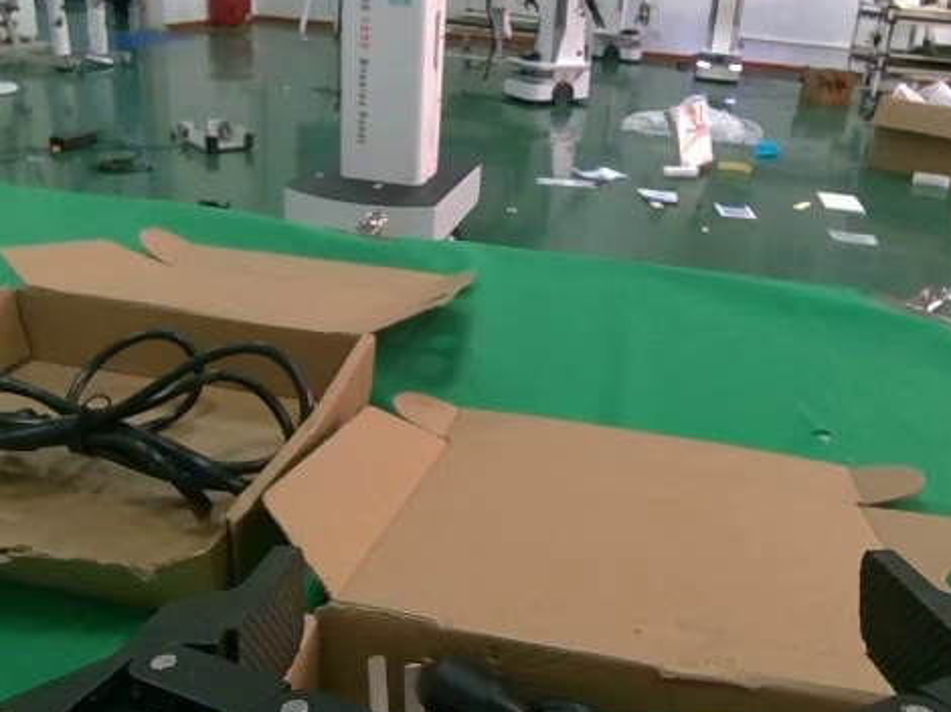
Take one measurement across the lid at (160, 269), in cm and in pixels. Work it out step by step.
True size ≈ 30.6 cm
Edge pixels: (11, 248), (428, 308)
Size in the image = √((428 - 11)² + (308 - 248)²) = 421 px
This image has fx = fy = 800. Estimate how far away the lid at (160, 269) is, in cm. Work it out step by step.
Distance = focal length × true size / size in the image = 800 × 30.6 / 421 = 58.1 cm
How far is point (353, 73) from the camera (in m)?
2.547
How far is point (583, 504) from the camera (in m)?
0.393
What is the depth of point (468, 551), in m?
0.337
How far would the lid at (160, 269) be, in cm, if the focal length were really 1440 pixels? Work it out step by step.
Distance = focal length × true size / size in the image = 1440 × 30.6 / 421 = 104.7 cm
